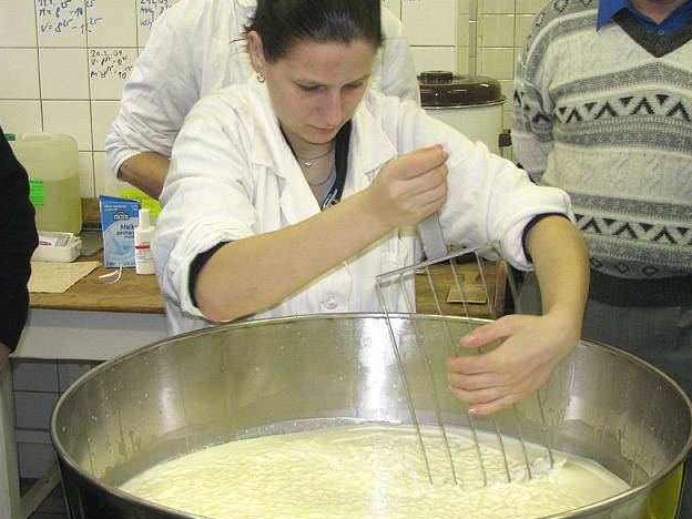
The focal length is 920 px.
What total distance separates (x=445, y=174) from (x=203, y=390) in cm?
44

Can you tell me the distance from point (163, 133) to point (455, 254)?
1.23m

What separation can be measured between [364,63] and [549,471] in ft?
1.92

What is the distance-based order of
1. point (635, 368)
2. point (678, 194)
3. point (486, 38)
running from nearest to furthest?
point (635, 368), point (678, 194), point (486, 38)

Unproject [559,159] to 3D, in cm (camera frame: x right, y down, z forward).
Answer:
(46, -21, 197)

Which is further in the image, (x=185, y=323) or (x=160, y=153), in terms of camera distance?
(x=160, y=153)

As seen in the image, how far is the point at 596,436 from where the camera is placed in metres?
1.18

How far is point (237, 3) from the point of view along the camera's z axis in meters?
1.99

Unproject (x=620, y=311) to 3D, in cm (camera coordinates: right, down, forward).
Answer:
(57, 11, 191)

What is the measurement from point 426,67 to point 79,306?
4.04ft

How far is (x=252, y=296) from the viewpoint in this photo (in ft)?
3.68

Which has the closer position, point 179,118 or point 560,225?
point 560,225

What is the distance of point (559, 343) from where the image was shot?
1.04 m

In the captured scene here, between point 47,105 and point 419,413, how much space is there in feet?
6.73

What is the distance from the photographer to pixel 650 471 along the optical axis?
3.52ft

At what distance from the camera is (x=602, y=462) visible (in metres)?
1.18

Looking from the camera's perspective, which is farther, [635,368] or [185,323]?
[185,323]

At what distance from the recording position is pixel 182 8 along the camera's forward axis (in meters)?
2.02

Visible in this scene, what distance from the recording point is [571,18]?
196 centimetres

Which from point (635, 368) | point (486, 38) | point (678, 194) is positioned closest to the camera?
point (635, 368)

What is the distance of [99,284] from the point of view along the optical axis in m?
2.40

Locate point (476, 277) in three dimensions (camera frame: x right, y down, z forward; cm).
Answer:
(35, 5, 249)

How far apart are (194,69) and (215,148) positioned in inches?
30.4
